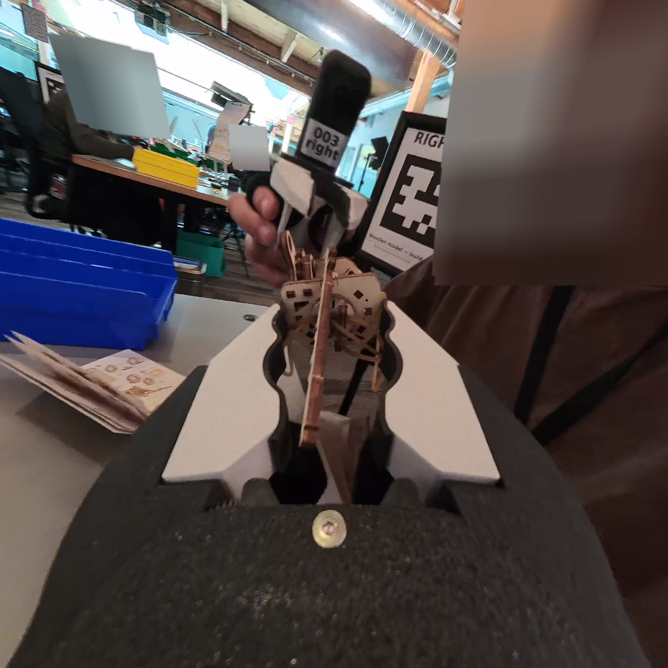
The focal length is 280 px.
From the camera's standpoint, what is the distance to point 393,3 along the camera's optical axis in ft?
9.03

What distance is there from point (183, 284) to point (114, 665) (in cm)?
162.0

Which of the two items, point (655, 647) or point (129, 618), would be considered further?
point (655, 647)

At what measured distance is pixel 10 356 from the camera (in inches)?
13.76

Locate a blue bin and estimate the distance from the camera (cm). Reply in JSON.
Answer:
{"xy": [83, 289], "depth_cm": 35.2}

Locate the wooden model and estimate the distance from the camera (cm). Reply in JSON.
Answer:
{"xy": [356, 300], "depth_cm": 12.7}

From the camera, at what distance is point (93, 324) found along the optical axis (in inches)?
15.14

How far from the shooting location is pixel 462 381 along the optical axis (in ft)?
0.29

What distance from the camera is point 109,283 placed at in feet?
1.74

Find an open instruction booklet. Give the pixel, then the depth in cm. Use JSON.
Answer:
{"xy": [90, 383], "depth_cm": 27.8}

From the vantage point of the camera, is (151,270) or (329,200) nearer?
(329,200)

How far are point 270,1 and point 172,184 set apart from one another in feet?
10.40

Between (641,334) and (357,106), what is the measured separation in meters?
0.30

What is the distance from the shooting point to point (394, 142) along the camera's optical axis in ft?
1.98

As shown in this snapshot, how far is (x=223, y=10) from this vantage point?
4551 mm

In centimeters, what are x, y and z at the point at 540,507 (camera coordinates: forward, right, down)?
(5.7, 4.2, 3.5)

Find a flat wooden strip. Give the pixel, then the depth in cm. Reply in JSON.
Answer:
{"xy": [315, 379], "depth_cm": 9.8}

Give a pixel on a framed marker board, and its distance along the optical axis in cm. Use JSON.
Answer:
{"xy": [408, 191], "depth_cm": 60.0}

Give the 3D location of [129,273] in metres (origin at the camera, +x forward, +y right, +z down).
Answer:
(0.533, -0.388, -0.114)

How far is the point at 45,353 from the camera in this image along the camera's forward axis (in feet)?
0.89

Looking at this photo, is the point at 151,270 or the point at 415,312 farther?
the point at 151,270

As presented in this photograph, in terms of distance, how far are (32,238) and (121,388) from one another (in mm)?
349
